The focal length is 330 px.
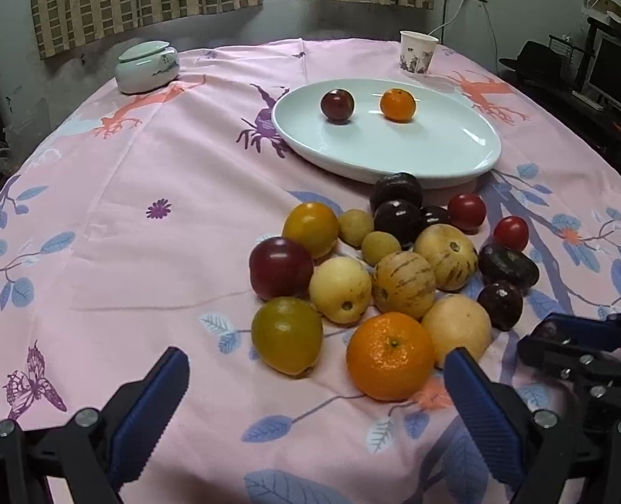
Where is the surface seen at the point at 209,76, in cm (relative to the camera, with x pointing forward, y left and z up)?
(52.9, 18.7, 32.2)

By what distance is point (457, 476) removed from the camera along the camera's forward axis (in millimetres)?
114

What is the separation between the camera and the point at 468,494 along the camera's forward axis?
10.8cm

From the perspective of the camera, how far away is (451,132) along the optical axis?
36.7cm

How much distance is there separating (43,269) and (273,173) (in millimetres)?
237

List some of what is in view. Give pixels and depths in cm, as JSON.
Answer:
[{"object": "lidded white ceramic jar", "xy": [147, 66], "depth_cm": 49.8}, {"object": "paper cup", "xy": [418, 52], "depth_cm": 50.0}, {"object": "dark red plum", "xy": [337, 105], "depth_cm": 35.3}, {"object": "green-yellow plum", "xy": [287, 335], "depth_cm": 16.2}, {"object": "white oval plate", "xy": [423, 152], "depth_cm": 33.4}, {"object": "small orange", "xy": [397, 103], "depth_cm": 36.5}]

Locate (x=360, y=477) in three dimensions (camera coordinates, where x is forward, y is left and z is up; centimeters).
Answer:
(12.0, -2.2, -9.9)

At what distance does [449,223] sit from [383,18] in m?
1.21

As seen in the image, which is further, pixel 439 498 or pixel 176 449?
pixel 176 449

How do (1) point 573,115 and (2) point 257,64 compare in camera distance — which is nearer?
(2) point 257,64

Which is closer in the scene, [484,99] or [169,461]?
[169,461]

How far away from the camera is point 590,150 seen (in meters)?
0.38

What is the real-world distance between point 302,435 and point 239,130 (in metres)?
0.32

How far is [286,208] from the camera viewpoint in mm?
271

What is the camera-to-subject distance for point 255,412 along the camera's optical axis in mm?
159

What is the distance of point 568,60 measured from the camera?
0.96 metres

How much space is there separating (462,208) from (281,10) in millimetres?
1168

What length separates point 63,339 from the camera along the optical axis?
180 mm
